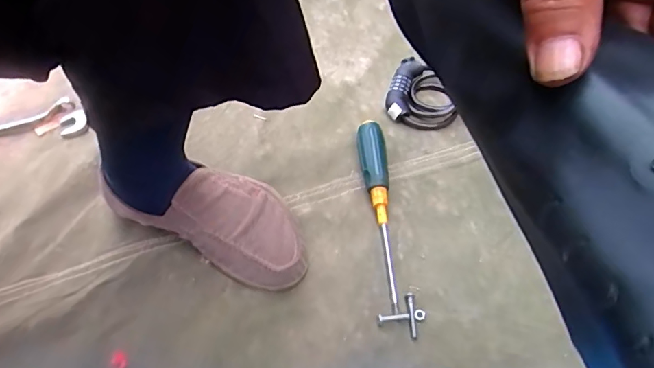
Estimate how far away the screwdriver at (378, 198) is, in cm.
51.3
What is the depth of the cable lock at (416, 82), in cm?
59.9
